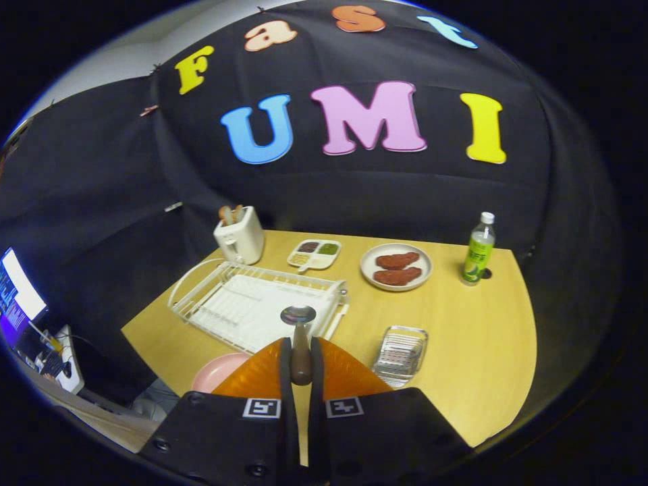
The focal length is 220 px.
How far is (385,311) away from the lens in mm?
470

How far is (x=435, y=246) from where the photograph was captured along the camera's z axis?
66.2cm

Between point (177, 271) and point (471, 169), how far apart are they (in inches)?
57.73

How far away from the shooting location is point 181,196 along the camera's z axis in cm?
101.2

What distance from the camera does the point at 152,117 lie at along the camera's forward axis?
0.75 metres

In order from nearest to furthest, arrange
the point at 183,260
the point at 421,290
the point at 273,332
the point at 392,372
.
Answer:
the point at 392,372 < the point at 273,332 < the point at 421,290 < the point at 183,260

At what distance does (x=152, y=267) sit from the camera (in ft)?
2.91

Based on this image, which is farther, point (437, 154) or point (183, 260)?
point (183, 260)

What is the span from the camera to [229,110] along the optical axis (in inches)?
27.65

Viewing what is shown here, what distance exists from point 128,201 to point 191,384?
1.00 meters

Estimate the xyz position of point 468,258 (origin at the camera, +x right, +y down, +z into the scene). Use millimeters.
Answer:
(363, 38, 466)

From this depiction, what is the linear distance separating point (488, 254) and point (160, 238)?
1.34m

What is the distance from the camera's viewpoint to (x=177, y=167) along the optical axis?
0.94 metres

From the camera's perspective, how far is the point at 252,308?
516 mm

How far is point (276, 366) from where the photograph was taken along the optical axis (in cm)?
9.8

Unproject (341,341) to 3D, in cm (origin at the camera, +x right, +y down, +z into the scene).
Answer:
(4.0, 23.3, 41.5)

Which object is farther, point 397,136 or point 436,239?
point 436,239

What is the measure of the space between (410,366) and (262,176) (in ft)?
2.92

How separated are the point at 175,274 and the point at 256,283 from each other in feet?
2.46

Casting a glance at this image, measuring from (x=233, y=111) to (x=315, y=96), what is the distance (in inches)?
14.09

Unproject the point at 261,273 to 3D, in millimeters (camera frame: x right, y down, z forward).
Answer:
(-191, 108, 656)

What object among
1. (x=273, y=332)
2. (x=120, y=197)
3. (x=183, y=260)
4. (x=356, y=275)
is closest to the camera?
(x=273, y=332)

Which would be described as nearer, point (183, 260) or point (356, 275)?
point (356, 275)
